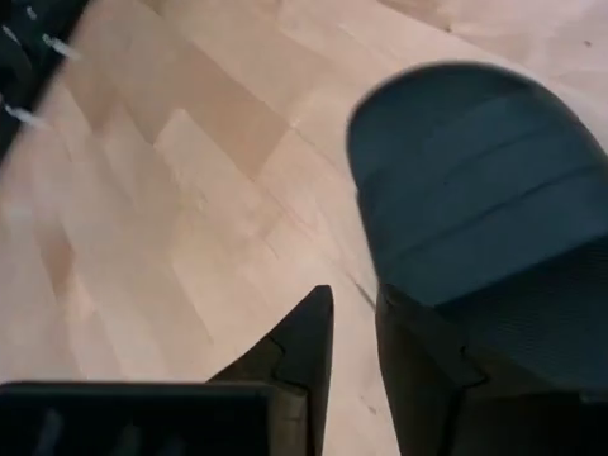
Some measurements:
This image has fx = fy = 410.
**Relative to the camera, is the spot at pixel [255, 109] nearer than the spot at pixel [541, 342]?**
Nope.

**How far does the spot at pixel [527, 103] lie from the point of view of this shot? [mm] Tell me briefly.**
Depth: 149 mm.

**From where this photo was taken, how far away is the spot at pixel [285, 120]? [mm] Tell me briefly.**
Somewhere near 282 mm.

**please estimate depth for the spot at pixel [337, 337]
[mm] Answer in a sentence.**
I'd estimate 222 mm.

**How far away does the spot at pixel [222, 348] sit from the point where this was shot? [mm] Answer in a sentence.**
Its depth is about 270 mm.

**Could you estimate how far the spot at pixel [592, 233] is from the camera? [mm] Tell me briefly.**
About 116 mm from the camera.

